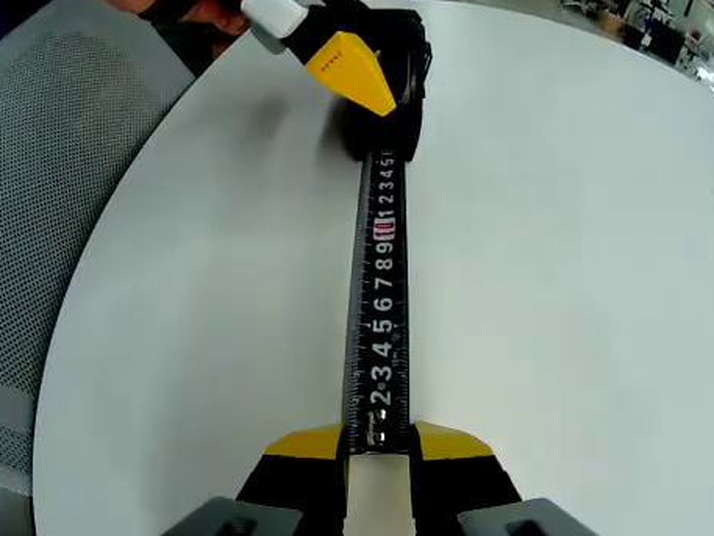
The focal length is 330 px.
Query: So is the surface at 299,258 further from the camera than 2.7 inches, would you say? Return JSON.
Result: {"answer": true}
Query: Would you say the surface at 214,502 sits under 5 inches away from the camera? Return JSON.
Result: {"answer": true}
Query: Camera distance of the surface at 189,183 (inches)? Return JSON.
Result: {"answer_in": 8.3}
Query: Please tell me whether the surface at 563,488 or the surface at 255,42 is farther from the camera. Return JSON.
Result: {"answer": "surface at 255,42"}
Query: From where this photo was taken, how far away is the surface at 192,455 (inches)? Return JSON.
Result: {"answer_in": 4.9}
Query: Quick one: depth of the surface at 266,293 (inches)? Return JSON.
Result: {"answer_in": 6.4}
